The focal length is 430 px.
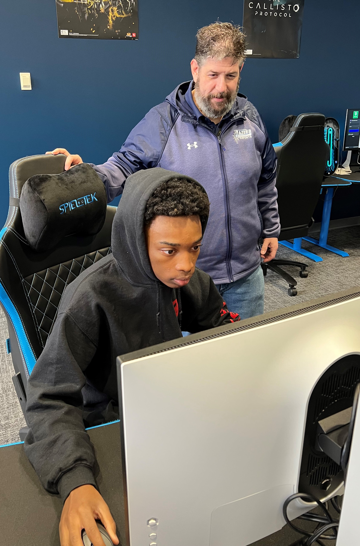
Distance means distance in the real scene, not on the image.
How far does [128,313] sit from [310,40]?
3717 millimetres

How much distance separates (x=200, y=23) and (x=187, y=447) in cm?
348

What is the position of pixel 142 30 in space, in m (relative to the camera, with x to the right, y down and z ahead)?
(-0.27, -1.75, 3.11)

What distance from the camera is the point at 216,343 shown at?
0.52 meters

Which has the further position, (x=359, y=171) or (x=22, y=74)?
(x=359, y=171)

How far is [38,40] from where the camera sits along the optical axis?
2.83 meters

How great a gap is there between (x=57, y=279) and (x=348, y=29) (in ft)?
12.8

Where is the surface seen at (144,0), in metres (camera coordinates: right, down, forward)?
(-0.25, -1.93, 3.04)

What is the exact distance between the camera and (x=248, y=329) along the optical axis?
54 cm

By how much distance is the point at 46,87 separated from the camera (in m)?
2.96

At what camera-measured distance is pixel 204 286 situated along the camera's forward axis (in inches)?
47.3

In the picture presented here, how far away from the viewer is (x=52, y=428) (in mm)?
791

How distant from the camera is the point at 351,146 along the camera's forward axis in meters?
4.00

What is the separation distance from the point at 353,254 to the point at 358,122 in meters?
1.22

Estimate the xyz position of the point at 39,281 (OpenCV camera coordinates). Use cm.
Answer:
(-41, 2, 125)

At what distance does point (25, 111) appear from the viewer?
2959 mm

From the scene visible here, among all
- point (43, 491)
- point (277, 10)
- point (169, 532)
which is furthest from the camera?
point (277, 10)

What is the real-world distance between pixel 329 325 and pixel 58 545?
0.57 m

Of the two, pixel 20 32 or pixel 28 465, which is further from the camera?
pixel 20 32

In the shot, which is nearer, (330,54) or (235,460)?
(235,460)

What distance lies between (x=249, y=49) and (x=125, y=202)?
10.7ft

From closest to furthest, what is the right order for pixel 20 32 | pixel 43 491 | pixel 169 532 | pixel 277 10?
1. pixel 169 532
2. pixel 43 491
3. pixel 20 32
4. pixel 277 10

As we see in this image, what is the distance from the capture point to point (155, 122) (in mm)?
1653
